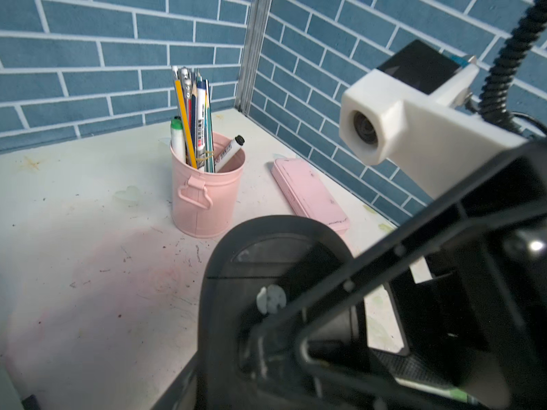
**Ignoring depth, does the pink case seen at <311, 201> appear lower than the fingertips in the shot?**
No.

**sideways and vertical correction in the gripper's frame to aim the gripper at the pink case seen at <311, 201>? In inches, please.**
Shift 2.2in to the right and 3.2in down.

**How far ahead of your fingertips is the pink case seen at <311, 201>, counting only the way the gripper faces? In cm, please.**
34.0cm or so.

